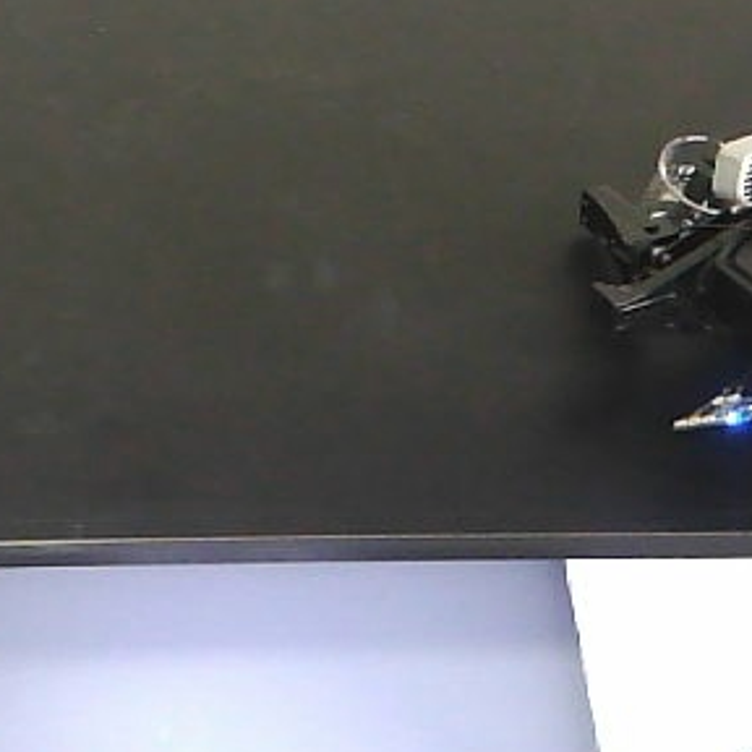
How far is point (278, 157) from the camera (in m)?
0.706
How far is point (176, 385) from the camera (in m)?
0.612
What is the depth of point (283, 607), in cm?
135.0
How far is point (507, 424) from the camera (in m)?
0.596
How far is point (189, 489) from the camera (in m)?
0.574
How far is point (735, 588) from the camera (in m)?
0.881
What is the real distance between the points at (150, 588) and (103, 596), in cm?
5.0
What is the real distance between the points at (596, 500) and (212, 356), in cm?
19.1
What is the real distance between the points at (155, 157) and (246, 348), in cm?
14.0
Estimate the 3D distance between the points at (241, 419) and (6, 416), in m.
0.110
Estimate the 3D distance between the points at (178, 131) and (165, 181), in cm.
3.5
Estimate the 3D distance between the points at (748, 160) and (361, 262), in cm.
20.1
